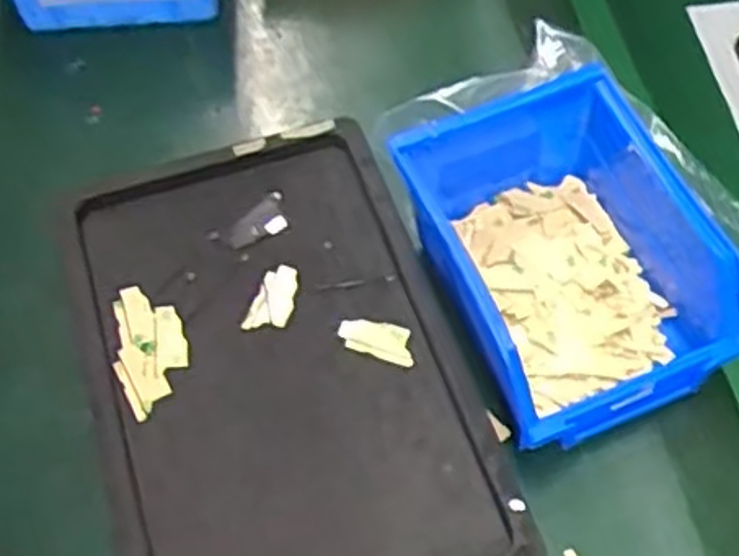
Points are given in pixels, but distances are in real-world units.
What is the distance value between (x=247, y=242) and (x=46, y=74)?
0.188 meters

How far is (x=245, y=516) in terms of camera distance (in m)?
0.386

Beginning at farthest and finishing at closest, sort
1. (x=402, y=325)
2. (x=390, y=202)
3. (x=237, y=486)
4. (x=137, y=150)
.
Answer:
(x=137, y=150) → (x=390, y=202) → (x=402, y=325) → (x=237, y=486)

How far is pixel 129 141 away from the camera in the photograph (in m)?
0.533

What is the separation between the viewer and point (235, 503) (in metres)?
0.389

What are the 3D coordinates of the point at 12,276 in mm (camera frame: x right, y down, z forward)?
(-175, 0, 470)

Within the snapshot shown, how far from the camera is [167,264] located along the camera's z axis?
454 mm

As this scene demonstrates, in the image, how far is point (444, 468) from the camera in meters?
0.391

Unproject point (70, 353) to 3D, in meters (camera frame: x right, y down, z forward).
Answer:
(-0.137, 0.035, 0.440)

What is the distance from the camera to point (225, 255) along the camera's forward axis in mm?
459

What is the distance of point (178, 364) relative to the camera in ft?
1.409

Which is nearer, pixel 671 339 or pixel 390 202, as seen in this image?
pixel 671 339

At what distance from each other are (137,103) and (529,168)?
23.4 cm

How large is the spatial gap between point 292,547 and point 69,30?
351mm

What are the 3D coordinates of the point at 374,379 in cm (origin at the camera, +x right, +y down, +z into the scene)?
(0.2, 4.5, 42.0)

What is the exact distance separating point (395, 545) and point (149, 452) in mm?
113

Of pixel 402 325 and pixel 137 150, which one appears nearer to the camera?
pixel 402 325

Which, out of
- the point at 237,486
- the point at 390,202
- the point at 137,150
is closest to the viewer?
the point at 237,486

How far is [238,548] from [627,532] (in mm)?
160

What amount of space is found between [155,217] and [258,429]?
0.433ft

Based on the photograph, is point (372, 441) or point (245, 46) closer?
point (372, 441)

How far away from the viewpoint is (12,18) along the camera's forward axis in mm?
566

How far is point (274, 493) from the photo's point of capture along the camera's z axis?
0.391 meters
